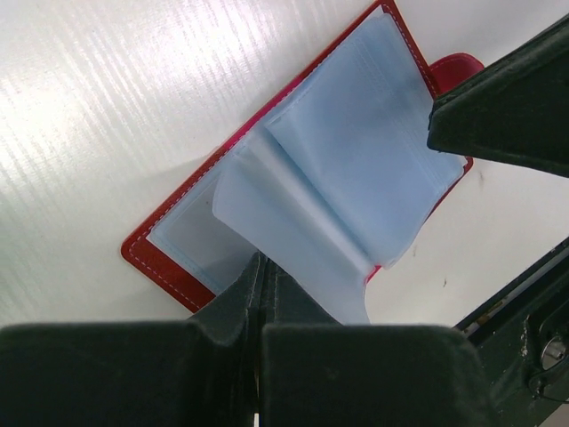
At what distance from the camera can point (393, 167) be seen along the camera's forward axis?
0.169m

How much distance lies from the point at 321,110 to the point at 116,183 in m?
0.088

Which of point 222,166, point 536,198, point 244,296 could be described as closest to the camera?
point 244,296

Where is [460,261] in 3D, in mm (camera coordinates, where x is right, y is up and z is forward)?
(107, -27, 215)

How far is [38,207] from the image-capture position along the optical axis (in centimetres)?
12.0

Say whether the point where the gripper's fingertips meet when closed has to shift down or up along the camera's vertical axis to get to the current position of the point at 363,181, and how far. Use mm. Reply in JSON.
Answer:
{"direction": "up", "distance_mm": 36}

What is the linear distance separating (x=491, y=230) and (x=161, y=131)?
203 millimetres

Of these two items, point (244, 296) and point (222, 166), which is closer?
point (244, 296)

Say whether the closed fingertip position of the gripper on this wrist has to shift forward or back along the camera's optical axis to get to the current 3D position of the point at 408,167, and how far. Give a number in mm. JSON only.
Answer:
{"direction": "forward", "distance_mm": 23}

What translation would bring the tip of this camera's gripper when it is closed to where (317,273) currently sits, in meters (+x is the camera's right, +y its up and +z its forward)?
(0.021, -0.007, 0.014)

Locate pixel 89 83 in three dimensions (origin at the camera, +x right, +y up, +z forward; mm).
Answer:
(-68, 46, 119)

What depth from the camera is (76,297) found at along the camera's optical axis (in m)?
0.131

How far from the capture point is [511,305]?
0.259 metres

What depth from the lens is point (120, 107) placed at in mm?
124

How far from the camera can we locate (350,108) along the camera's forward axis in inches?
6.12

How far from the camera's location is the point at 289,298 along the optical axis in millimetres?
93

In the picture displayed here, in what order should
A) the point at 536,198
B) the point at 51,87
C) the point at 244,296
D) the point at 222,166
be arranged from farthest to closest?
the point at 536,198 → the point at 222,166 → the point at 51,87 → the point at 244,296

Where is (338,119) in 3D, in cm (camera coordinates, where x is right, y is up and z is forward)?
(2.3, 4.3, 15.4)

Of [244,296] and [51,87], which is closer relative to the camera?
[244,296]

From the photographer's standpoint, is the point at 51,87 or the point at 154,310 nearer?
the point at 51,87

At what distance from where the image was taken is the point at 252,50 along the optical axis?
5.43 inches

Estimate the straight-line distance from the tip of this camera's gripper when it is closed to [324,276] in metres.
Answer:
0.031

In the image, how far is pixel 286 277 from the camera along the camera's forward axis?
4.37 inches

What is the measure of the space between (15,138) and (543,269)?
32.8 cm

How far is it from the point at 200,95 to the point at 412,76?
0.328ft

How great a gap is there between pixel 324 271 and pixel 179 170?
0.080m
